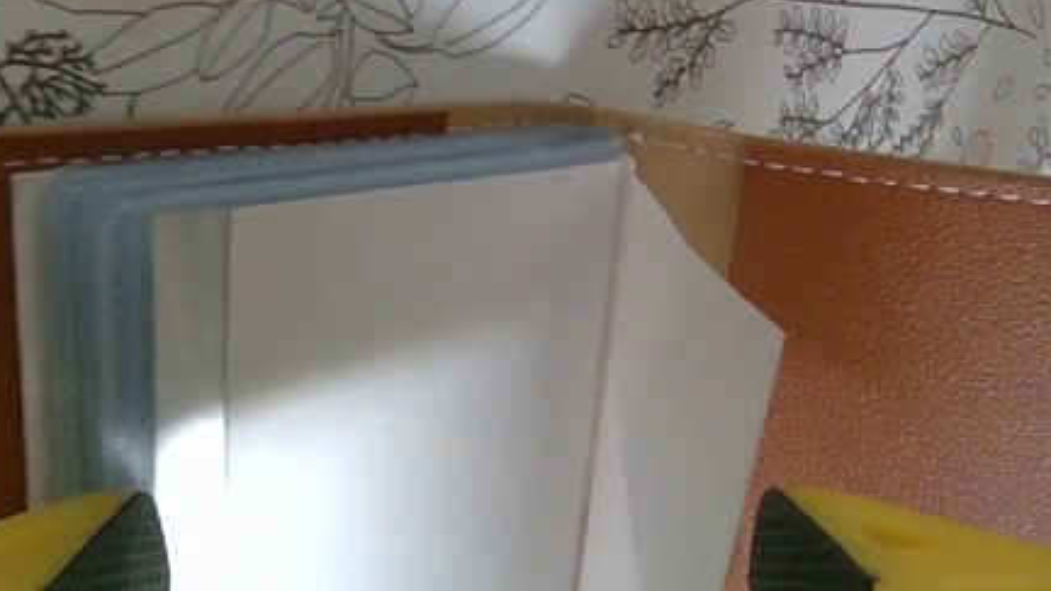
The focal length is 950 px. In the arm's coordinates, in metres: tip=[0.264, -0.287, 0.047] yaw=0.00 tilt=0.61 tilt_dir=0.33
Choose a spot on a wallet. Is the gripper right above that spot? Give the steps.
Wallet: pixel (998, 331)
Spot straight below the gripper: (373, 456)
Offset right in the picture ≈ 0.063 m
Offset up in the picture ≈ 0.012 m
Picture right, in the arm's axes = (cos(yaw), sin(yaw)) = (cos(0.00), sin(0.00)) = (1.000, 0.000)
Picture up, in the arm's axes = (-sin(yaw), cos(yaw)) = (0.000, 1.000)
Move = offset right × picture right + offset up × picture up = 0.063 × (1.000, 0.000) + 0.012 × (0.000, 1.000) = (0.063, 0.012) m
New position = tip + move = (0.264, -0.287) + (0.063, 0.012) = (0.327, -0.275) m
Length of the move = √(0.063² + 0.012²) = 0.064 m
Lined up (within 0.02 m)? 0.064 ≥ 0.02, so no
